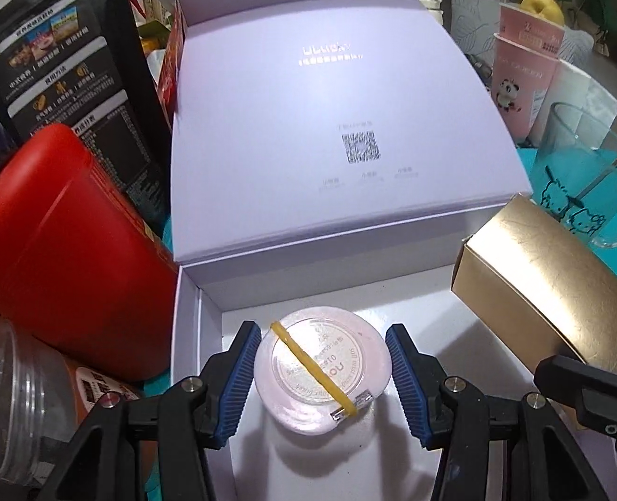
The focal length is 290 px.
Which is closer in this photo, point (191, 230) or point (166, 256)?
point (191, 230)

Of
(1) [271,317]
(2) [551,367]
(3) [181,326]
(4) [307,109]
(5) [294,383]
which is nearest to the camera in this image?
(2) [551,367]

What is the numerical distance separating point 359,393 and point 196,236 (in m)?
0.109

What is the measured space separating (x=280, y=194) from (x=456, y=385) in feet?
0.386

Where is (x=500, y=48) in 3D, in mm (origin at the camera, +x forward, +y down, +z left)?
(208, -227, -211)

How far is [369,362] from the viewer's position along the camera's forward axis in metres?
0.103

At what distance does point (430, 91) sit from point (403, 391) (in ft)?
0.575

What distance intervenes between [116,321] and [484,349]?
209 mm

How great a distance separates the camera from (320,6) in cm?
18.1

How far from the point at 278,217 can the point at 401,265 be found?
8.2cm

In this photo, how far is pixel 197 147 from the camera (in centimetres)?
15.5

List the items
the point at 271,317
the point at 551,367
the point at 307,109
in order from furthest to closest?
the point at 271,317
the point at 307,109
the point at 551,367

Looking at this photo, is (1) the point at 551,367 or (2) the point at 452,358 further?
(2) the point at 452,358

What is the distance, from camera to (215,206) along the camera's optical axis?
0.147 m

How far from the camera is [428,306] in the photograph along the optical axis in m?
0.169

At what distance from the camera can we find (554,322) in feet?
0.224

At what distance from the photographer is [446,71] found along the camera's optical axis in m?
0.161

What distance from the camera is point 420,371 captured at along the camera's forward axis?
0.082 m

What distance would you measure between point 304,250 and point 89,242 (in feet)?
0.349

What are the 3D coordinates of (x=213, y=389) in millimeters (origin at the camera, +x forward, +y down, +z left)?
(75, 41, 29)

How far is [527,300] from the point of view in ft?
0.249

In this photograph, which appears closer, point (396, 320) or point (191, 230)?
point (191, 230)

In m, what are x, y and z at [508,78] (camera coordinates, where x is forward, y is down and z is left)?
(0.226, -0.197, -0.224)
